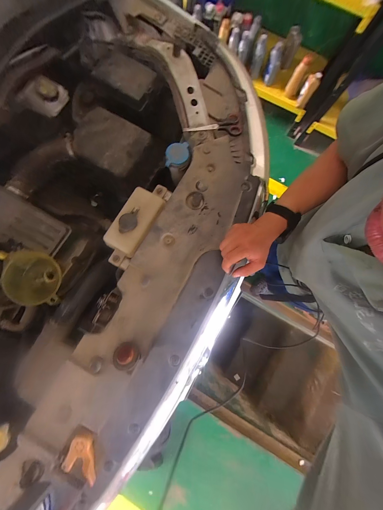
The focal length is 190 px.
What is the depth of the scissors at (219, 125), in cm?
49.8
